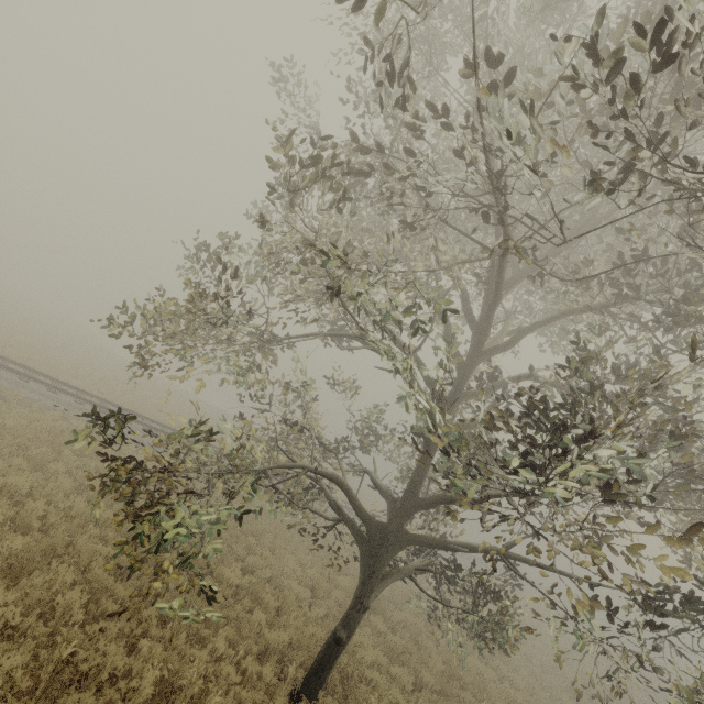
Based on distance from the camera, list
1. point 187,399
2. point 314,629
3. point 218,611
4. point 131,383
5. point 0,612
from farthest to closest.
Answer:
point 187,399 → point 131,383 → point 314,629 → point 218,611 → point 0,612

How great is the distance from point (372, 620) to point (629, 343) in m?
11.2

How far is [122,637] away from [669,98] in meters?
12.2

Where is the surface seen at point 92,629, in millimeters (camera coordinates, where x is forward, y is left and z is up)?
(5766, 4243, -4549)

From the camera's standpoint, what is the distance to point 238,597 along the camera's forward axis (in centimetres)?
948

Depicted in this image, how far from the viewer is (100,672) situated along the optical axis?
5.30m

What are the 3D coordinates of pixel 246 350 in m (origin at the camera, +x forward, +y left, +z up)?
(8.56, 2.56, 0.04)

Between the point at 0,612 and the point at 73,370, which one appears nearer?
the point at 0,612

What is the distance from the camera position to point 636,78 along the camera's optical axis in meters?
2.55

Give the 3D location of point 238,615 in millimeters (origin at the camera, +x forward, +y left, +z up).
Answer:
(8617, 2787, -6449)

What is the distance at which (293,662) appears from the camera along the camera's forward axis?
25.9 ft

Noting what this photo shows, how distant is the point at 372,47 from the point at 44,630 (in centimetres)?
939

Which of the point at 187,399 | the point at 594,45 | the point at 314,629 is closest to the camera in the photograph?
the point at 594,45

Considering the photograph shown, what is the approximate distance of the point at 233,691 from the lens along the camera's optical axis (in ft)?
20.5

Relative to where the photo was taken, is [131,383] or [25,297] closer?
[131,383]

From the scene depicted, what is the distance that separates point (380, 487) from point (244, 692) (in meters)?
4.64

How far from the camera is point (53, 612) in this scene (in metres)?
6.09

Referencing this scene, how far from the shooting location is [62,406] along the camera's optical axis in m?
14.9

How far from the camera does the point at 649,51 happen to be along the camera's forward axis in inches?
94.0

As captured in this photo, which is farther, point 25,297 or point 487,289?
point 25,297

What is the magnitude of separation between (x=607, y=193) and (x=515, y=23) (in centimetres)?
773

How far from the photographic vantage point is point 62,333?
34.1 meters
